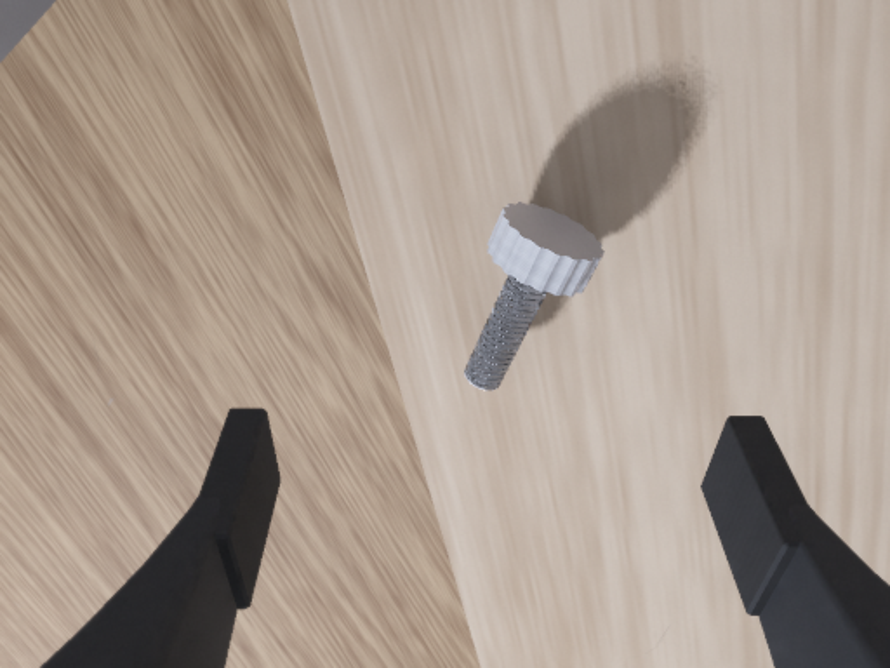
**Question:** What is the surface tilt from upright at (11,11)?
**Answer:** around 0 deg

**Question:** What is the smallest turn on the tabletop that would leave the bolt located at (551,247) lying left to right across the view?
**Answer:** around 70 deg

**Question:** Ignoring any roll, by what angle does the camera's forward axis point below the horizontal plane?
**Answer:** around 58 deg

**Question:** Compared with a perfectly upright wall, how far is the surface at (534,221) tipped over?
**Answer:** around 0 deg

